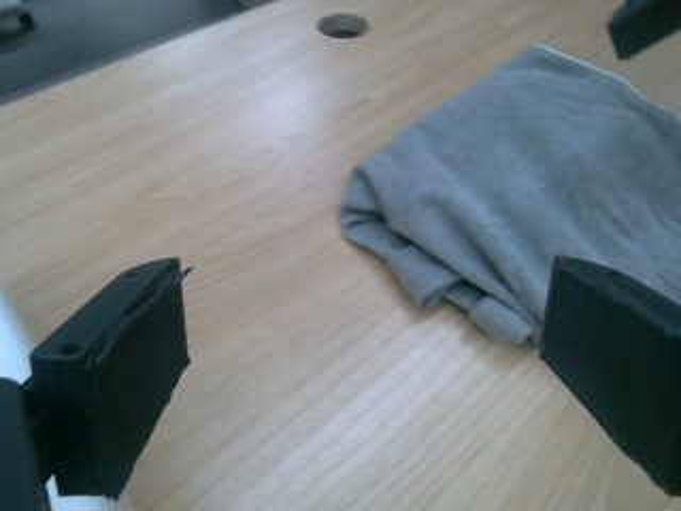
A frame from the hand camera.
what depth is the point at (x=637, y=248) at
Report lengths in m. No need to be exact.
approx. 0.25 metres
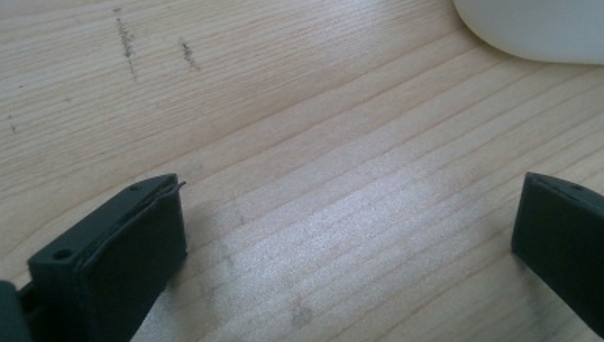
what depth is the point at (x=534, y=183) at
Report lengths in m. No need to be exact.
approx. 0.08 metres
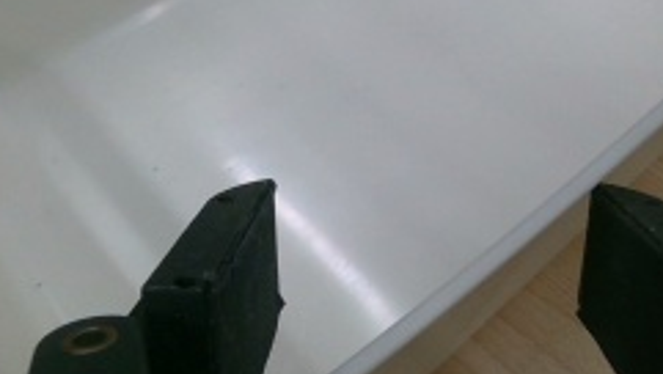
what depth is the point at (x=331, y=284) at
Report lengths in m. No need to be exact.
approx. 0.18 metres
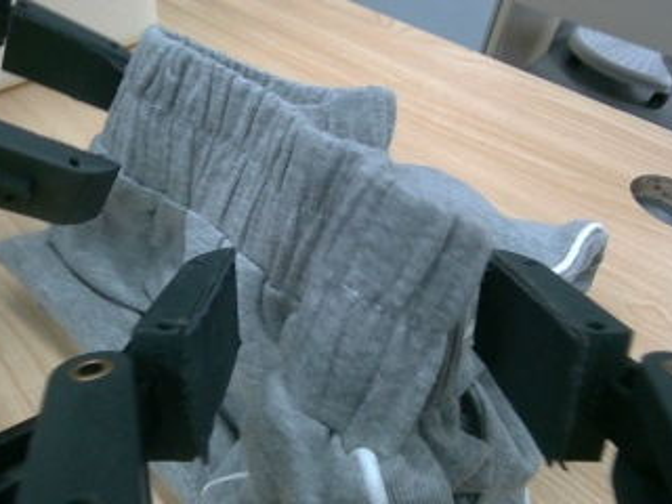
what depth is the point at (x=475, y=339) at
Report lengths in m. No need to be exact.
approx. 0.10 metres
